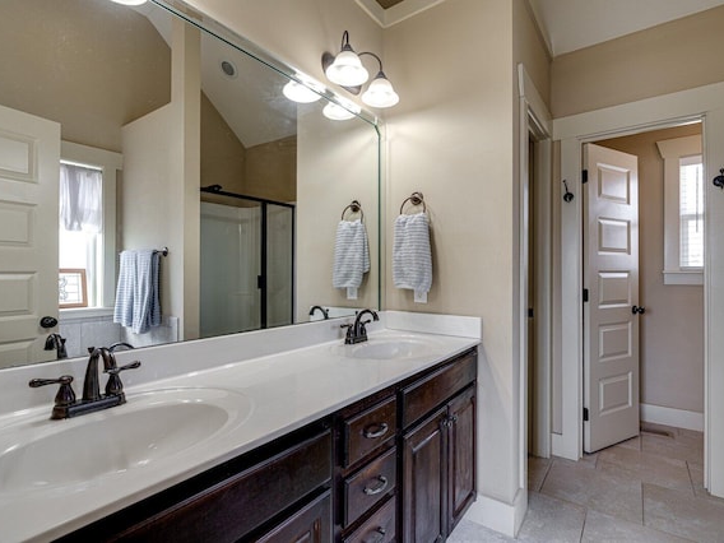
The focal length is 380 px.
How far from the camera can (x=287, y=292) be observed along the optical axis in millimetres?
1738

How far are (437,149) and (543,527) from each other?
1.94 m

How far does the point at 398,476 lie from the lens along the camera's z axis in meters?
1.28

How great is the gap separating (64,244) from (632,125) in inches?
112

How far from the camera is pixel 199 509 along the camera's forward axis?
0.70 metres

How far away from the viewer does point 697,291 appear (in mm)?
2804

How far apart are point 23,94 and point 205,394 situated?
2.94 feet

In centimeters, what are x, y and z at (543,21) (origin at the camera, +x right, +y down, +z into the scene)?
(111, -152, 230)

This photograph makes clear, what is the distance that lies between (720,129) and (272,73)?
2.35 meters

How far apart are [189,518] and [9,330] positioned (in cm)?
71

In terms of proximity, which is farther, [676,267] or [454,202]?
[676,267]

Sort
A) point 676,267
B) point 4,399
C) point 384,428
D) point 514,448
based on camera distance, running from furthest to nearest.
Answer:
point 676,267 > point 514,448 > point 384,428 > point 4,399

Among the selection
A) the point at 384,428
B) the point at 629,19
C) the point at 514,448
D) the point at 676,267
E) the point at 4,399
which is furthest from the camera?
the point at 676,267

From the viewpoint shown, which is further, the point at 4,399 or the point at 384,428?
the point at 384,428

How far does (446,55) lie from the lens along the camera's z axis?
79.0 inches

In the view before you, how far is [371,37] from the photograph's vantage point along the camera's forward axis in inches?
85.9

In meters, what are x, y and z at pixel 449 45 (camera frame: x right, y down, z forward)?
(0.46, -1.19, 2.00)

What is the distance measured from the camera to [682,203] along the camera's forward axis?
2.91m

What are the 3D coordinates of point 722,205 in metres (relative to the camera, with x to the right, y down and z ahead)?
(1.93, -0.35, 2.01)

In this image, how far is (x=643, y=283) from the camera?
9.88ft

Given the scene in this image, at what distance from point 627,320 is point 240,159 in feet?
9.09

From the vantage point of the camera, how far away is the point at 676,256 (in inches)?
114
